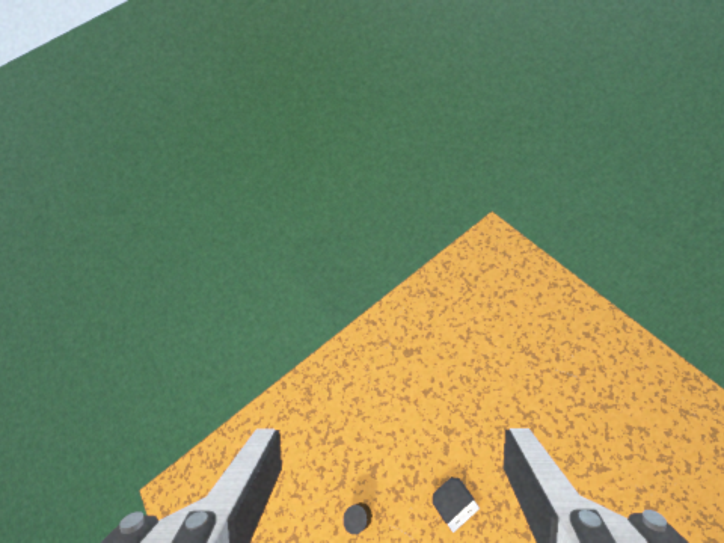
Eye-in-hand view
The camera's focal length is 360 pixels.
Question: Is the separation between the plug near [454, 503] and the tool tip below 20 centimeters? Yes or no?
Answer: no

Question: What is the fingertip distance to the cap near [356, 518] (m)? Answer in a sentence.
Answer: The separation between the fingertips and the cap near [356, 518] measures 0.269 meters.

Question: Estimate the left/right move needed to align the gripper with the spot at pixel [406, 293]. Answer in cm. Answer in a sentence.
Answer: The horizontal offset in the image from the tool tip to the spot at pixel [406, 293] is 1.9 centimeters to the right.

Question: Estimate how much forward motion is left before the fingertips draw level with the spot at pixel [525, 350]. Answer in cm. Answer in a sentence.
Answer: The axial distance from the jaws to the spot at pixel [525, 350] is 26.9 centimeters.

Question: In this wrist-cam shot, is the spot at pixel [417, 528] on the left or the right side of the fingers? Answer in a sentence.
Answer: To bring the tool in line with the spot at pixel [417, 528], nudge it right.

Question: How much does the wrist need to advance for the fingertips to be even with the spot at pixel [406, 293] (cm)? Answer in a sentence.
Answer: To be level with the spot at pixel [406, 293], the gripper must still advance 33.5 centimeters.

